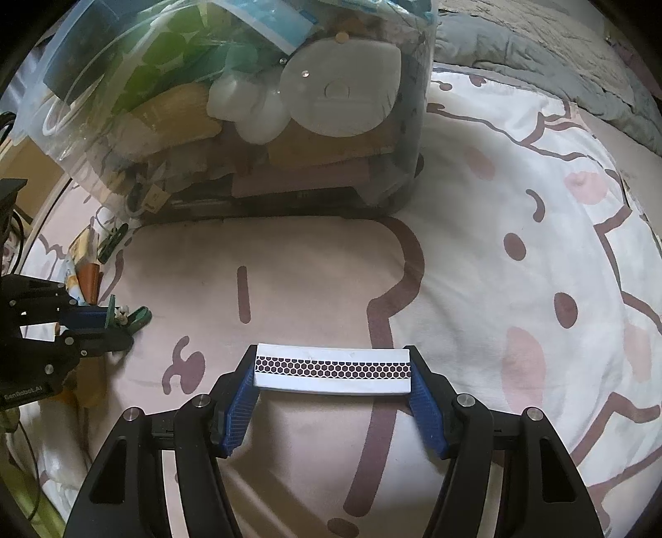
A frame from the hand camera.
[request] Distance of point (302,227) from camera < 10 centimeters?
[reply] no
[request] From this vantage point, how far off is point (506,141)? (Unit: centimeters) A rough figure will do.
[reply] 16
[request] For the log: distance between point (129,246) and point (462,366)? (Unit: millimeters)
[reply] 258
